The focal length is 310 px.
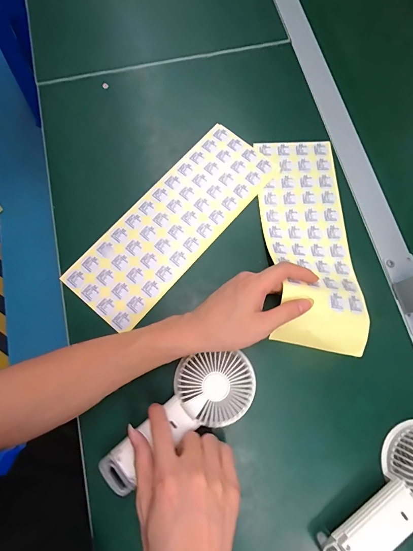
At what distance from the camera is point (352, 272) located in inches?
15.25

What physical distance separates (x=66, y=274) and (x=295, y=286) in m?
0.273

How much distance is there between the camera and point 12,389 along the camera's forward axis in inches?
11.79

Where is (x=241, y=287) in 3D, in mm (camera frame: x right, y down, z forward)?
(36, 12, 320)

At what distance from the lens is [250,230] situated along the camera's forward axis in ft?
1.326

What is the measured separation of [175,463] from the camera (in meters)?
0.264

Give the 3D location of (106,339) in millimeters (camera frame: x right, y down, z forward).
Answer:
(-106, 68, 332)

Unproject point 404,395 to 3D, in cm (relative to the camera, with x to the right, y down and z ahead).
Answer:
(22.5, 13.6, 35.5)

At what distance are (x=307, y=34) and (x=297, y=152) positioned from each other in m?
0.213

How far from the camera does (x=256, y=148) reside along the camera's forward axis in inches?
17.39

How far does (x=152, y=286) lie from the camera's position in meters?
0.385

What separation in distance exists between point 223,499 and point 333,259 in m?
0.286

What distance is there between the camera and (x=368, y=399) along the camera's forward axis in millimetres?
354

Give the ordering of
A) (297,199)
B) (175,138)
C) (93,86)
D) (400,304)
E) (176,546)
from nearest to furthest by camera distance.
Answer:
1. (176,546)
2. (400,304)
3. (297,199)
4. (93,86)
5. (175,138)

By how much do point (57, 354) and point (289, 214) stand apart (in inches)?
12.74

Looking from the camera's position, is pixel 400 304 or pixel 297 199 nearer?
pixel 400 304

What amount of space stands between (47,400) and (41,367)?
3.3 centimetres

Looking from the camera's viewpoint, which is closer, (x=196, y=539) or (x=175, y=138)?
(x=196, y=539)

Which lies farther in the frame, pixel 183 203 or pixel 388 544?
pixel 183 203

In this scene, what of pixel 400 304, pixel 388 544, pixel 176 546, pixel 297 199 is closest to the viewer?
pixel 176 546

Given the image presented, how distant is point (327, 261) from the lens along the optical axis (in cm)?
39.1

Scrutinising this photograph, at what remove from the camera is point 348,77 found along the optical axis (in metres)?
0.799

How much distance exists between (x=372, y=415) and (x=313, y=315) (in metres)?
0.129
